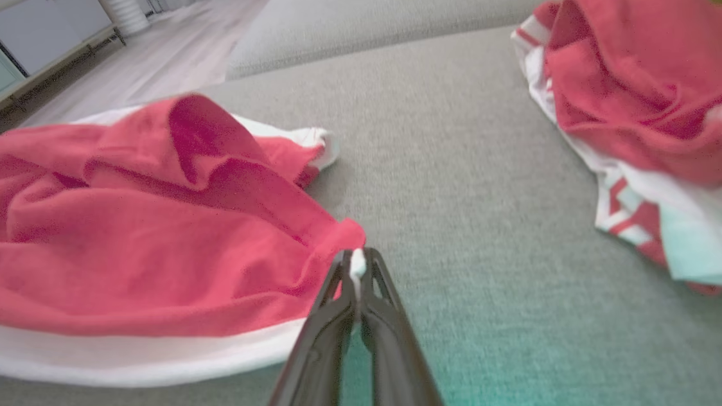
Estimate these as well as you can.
Q: How far does the camera sit from the spot at <8, 288>? Give it in cm. Format: JSON
A: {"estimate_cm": 11.1}
Q: What's the depth to the spot at <392, 52>? Give it in cm. Format: JSON
A: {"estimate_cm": 30.0}
Q: For this image, determine the depth of the spot at <171, 39>. Give it in cm. Format: JSON
A: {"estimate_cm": 225.8}
Q: Tell me the distance from the camera to the spot at <318, 188>. Give it in cm. Format: JSON
A: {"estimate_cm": 16.4}
